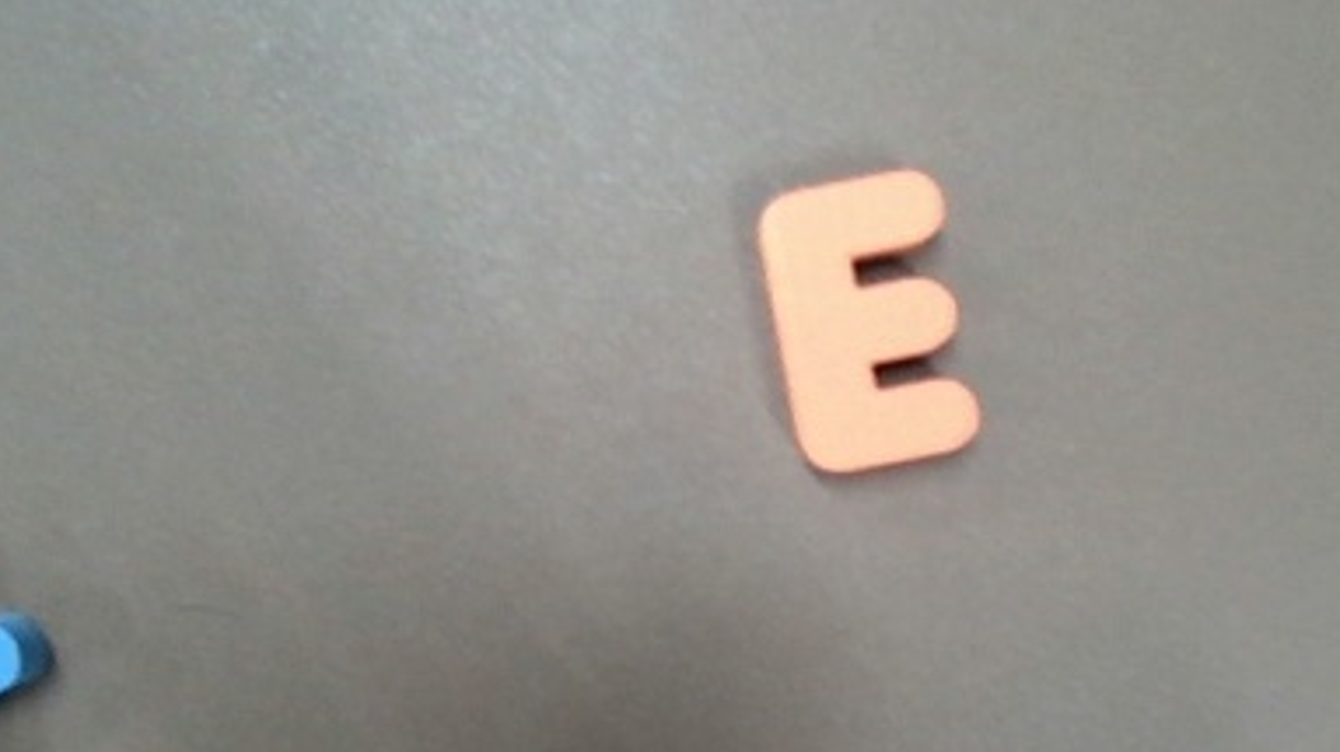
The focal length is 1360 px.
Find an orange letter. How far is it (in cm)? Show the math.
Location: (841, 330)
Endpoints: (844, 183), (894, 462)
Apparent size = √((894 − 844)² + (462 − 183)²) = 283 px
Real size ≈ 3.1 cm
Depth = focal length × real size / apparent size = 1360 × 3.1 / 283 = 14.9 cm
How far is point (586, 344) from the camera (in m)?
0.160
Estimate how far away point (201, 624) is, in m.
0.163
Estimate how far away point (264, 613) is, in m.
0.163
